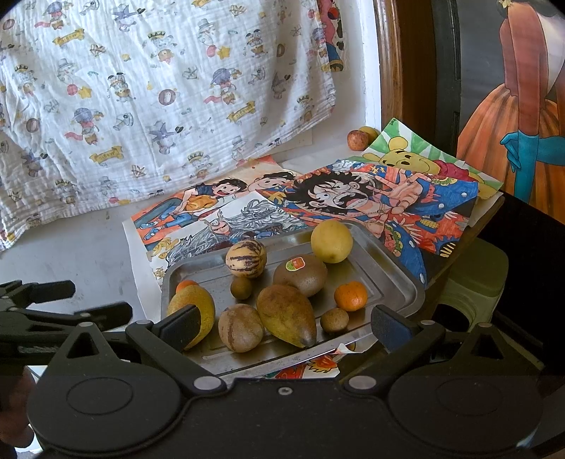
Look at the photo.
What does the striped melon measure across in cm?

around 5.2 cm

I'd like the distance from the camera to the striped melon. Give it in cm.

around 32.5 cm

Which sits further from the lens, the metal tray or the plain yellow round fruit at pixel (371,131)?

the plain yellow round fruit

